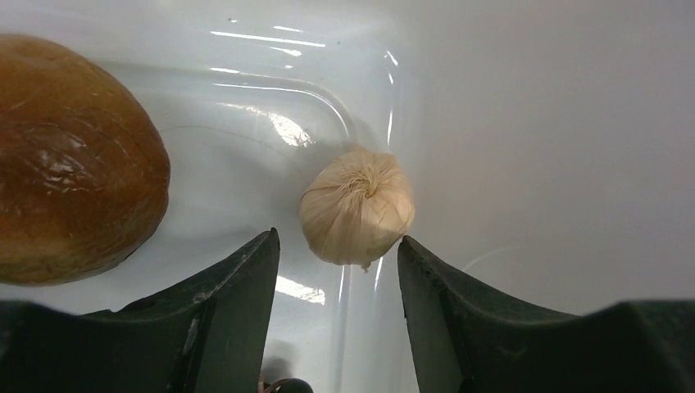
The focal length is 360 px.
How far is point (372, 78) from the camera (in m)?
0.158
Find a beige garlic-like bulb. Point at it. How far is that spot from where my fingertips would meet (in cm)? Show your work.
Where the fingertips would meet: at (336, 244), depth ≈ 14.9 cm
Beige garlic-like bulb: at (356, 206), depth ≈ 12.9 cm
Ahead = object depth − fingertip depth = 12.9 − 14.9 = -2.0 cm
Right of the fingertips ≈ 0.7 cm
Down from the fingertips ≈ -1.6 cm
Distance = √(ahead² + right² + down²) = √((-2.0)² + 0.7² + (-1.6)²) = 2.7 cm
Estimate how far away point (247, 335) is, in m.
0.106
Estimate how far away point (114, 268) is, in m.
0.134
